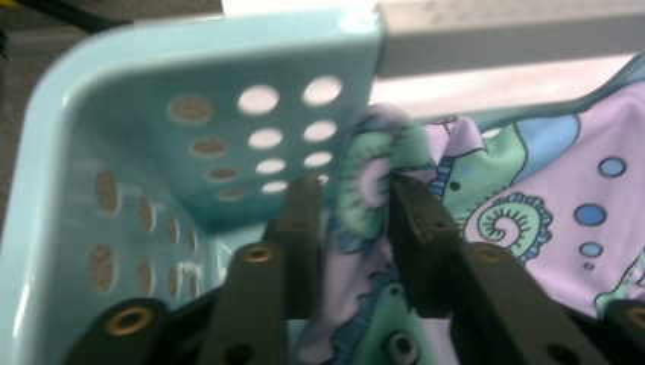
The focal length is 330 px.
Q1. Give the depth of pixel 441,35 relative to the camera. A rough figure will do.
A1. 3 in.

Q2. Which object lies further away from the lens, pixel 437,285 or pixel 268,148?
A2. Pixel 268,148.

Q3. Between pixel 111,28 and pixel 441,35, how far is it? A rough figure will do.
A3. 47 in.

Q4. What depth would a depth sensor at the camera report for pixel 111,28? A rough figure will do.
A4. 38 in.

